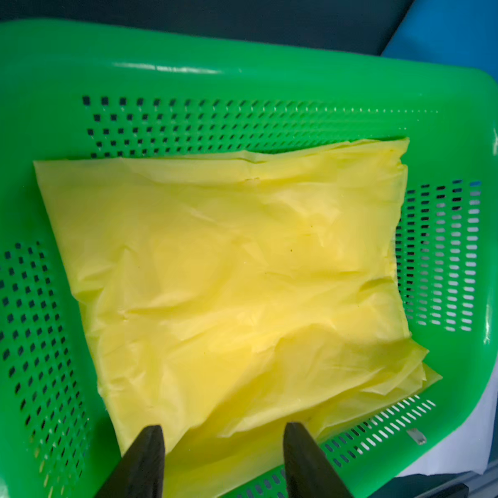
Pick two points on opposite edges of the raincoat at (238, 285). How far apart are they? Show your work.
Real size ≈ 20.8 cm
Edge pixels: (221, 154), (264, 472)
Size in the image = sqrt((264 - 221)^2 + (472 - 154)^2) = 321 px
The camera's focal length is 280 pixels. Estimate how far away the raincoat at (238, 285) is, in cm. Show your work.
Depth = focal length * real size / size in the image = 280 * 20.8 / 321 = 18.1 cm
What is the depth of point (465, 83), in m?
0.19
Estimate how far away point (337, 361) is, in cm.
24.0
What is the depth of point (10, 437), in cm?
12.5
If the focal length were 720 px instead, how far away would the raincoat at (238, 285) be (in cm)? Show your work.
Depth = focal length * real size / size in the image = 720 * 20.8 / 321 = 46.7 cm
